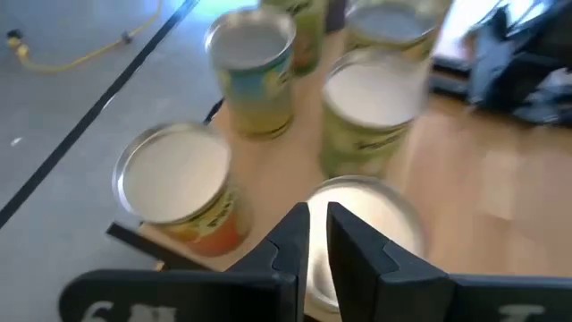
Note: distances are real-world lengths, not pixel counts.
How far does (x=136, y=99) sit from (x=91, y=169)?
0.460m

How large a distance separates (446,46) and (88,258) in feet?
4.818

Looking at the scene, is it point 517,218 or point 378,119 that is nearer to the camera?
point 378,119

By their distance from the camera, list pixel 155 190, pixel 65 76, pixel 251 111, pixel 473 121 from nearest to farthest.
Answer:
pixel 155 190 < pixel 251 111 < pixel 473 121 < pixel 65 76

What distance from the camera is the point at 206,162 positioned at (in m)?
0.174

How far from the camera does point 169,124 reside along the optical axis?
187 mm

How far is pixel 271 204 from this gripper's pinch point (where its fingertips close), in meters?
0.153

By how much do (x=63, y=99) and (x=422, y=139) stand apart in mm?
1954

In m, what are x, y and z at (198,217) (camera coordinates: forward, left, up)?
(0.165, 0.051, -0.031)

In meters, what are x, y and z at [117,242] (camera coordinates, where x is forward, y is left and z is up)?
(1.248, 0.744, -0.342)

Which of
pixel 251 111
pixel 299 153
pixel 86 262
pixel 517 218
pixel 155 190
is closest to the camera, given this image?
pixel 155 190

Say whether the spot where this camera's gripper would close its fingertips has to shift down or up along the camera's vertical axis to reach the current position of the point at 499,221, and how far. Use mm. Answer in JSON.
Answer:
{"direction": "down", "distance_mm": 58}

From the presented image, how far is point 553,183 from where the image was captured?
41.0 cm

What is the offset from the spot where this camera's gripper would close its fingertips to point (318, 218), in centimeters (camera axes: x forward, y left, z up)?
(4.1, -0.6, -0.9)

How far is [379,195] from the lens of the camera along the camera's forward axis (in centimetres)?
15.8

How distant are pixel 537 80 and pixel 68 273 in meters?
1.601

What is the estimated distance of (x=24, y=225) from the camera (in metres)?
1.295

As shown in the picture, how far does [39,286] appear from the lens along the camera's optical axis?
1.168 metres

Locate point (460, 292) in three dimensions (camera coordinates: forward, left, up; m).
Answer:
(0.035, -0.021, -0.016)

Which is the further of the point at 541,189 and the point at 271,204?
the point at 541,189

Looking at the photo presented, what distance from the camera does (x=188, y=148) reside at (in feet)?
0.588

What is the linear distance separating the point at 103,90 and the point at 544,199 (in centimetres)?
198.6

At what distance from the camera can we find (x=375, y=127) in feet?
0.597

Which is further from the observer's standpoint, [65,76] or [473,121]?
[65,76]

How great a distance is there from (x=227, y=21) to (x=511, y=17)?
1.919ft

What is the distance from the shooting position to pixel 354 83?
7.75 inches

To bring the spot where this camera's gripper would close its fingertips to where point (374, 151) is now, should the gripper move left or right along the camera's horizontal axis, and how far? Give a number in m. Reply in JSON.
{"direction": "right", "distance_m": 0.051}
